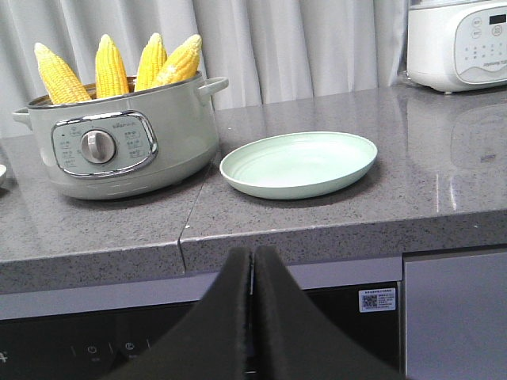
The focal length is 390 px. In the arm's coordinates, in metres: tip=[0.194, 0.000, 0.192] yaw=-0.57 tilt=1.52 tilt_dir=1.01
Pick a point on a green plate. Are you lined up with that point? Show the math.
Green plate: at (300, 163)
Going straight down, the gripper lands: below the image
Offset right in the image ≈ 0.053 m
Offset up in the image ≈ 0.399 m
Image right, in the arm's axes = (cos(yaw), sin(yaw)) = (cos(-0.57), sin(-0.57)) = (0.842, -0.540)
Image up, in the arm's axes = (-sin(yaw), cos(yaw)) = (0.540, 0.842)
Move = offset right × image right + offset up × image up = 0.053 × (0.842, -0.540) + 0.399 × (0.540, 0.842) = (0.260, 0.307) m
Goal = tip + move = (0.194, 0.000) + (0.260, 0.307) = (0.454, 0.307) m
Length of the move = √(0.260² + 0.307²) = 0.402 m
Lined up (within 0.02 m)? 0.402 ≥ 0.02, so no
